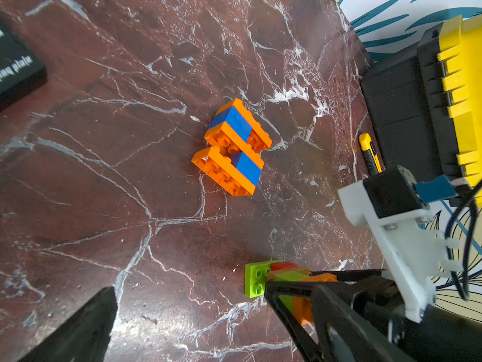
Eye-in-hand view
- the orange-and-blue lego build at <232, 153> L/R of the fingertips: right
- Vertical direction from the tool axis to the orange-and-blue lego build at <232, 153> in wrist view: up
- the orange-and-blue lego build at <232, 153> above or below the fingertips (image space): above
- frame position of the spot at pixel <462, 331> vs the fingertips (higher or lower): lower
